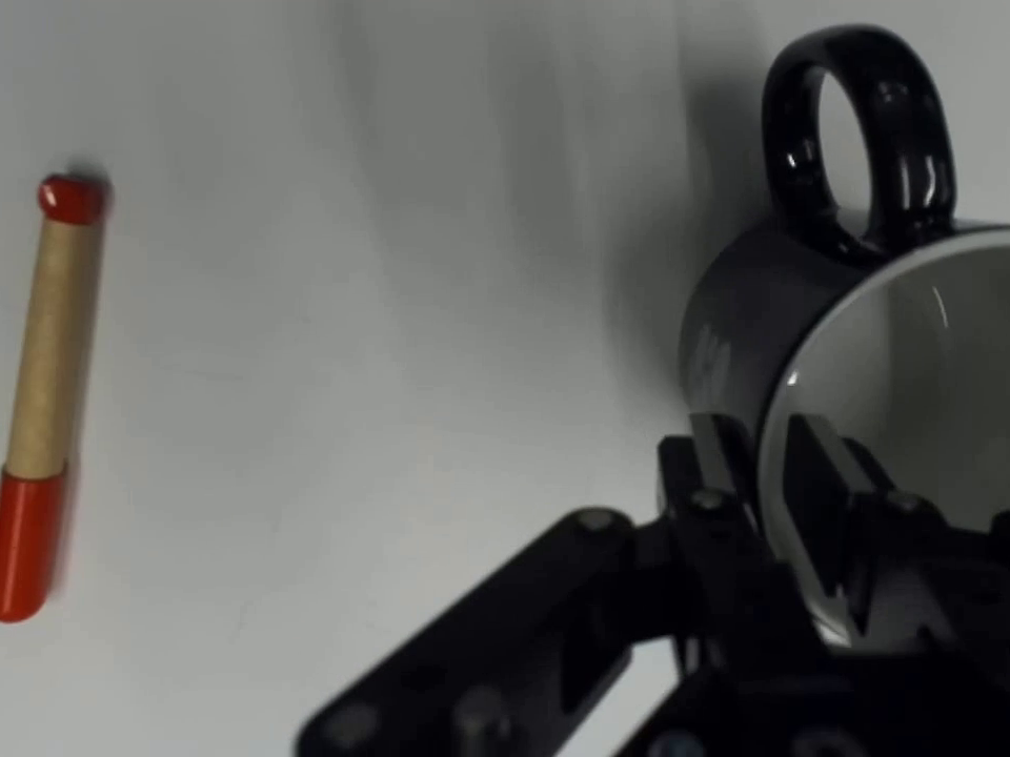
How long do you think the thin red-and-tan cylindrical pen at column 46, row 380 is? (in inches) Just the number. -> 5.3
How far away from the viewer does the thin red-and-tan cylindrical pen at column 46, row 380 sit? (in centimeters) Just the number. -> 21.9
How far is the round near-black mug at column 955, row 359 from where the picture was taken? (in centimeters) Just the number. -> 22.1
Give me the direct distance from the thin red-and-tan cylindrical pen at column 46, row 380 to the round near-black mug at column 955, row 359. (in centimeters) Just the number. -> 25.8
